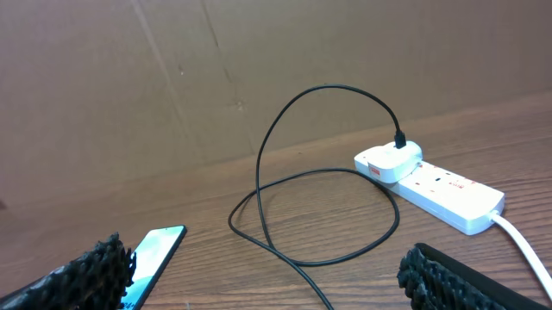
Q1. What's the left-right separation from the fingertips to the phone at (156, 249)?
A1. left: 18.1 centimeters

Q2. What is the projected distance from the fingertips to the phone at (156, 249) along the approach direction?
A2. 25.5 centimeters

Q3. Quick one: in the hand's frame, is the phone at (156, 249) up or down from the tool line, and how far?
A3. down: 24.0 centimeters

